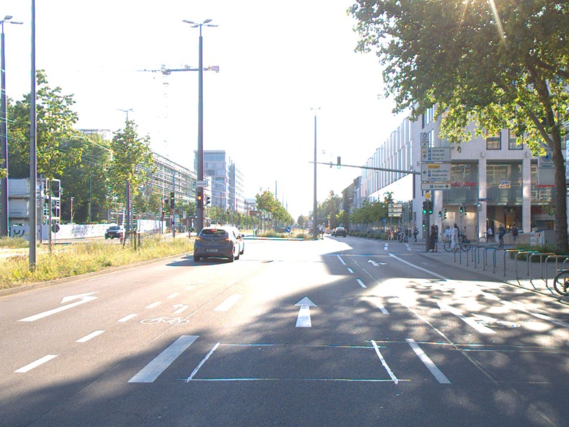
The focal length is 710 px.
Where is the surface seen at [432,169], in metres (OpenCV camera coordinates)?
(10.07, -2.87, 47.46)

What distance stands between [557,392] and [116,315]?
7.86 metres

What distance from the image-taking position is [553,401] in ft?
21.0

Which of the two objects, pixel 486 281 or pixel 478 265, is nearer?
pixel 486 281

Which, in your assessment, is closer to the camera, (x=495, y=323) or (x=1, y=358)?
(x=1, y=358)

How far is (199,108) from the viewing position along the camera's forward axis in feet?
158

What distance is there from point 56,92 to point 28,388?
16753 mm

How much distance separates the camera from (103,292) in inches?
644

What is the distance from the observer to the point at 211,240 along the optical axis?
1188 inches

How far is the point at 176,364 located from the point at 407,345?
3.23 meters

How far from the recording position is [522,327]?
1163 centimetres

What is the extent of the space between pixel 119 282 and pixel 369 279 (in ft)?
24.5

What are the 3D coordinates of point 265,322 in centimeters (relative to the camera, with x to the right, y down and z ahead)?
(-31, 171, 1170)

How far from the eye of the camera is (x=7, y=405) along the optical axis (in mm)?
6218

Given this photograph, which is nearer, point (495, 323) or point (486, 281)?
point (495, 323)

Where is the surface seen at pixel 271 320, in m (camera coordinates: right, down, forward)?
(-0.21, 1.72, 12.00)

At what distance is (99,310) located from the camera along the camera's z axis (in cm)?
1294

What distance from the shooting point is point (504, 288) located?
1981cm

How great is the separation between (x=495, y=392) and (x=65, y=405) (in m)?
4.03

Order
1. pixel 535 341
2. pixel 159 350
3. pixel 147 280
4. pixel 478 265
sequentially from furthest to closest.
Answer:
pixel 478 265
pixel 147 280
pixel 535 341
pixel 159 350

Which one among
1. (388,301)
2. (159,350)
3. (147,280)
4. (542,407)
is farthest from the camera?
(147,280)

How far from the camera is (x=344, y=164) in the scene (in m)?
48.2

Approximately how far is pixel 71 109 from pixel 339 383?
17515mm
